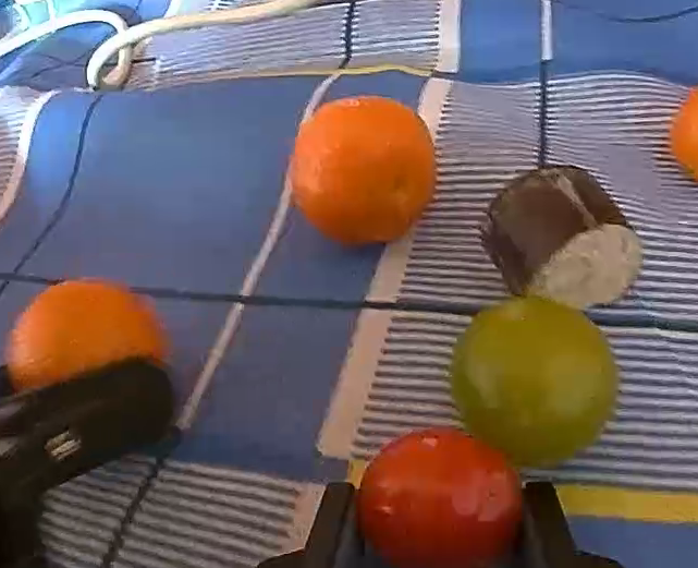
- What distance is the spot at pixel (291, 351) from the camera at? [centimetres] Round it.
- Roughly 17 cm.
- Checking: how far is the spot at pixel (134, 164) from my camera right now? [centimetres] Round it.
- It's about 23 cm away.
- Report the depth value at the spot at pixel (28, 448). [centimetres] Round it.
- Looks like 10 cm.
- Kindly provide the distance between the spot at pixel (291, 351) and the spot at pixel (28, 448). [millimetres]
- 79 mm or so.
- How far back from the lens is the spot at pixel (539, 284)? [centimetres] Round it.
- 14 cm, roughly.
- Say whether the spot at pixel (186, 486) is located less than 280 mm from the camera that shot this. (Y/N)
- Y
